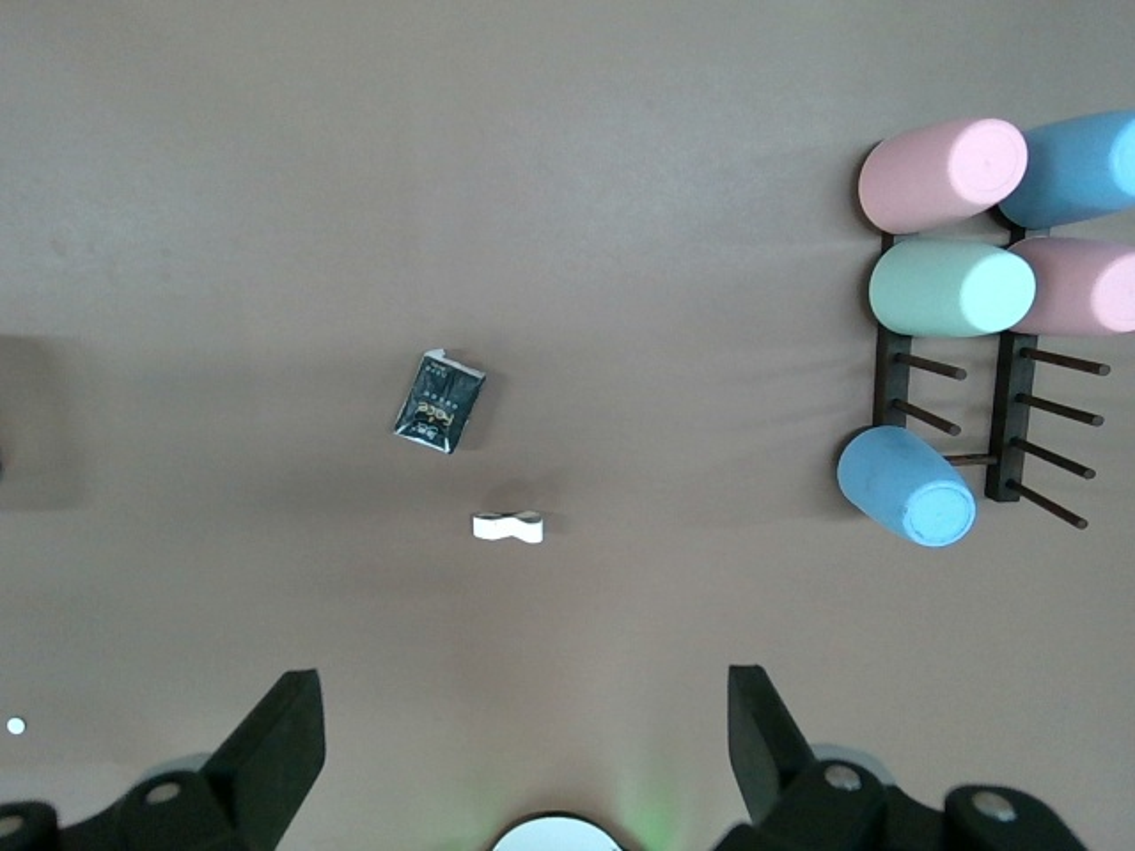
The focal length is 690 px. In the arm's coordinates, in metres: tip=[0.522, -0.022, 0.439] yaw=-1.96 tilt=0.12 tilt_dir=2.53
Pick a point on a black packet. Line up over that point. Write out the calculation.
Black packet: pixel (440, 403)
Going straight down, the gripper lands at: (568, 374)
Error right in the picture ≈ -0.107 m
Error up in the picture ≈ -0.017 m
Picture right, in the arm's axes = (cos(yaw), sin(yaw)) = (cos(-1.96), sin(-1.96)) = (-0.379, -0.925)
Picture up, in the arm's axes = (-sin(yaw), cos(yaw)) = (0.925, -0.379)
Move = error right * picture right + error up * picture up = -0.107 * (-0.379, -0.925) + (-0.017) * (0.925, -0.379) = (0.025, 0.105) m
Target = tip + move = (0.522, -0.022) + (0.025, 0.105) = (0.547, 0.083) m
Distance to move = sqrt(0.025^2 + 0.105^2) = 0.108 m
Lined up before the move (within 0.02 m)? 0.108 >= 0.02, so no
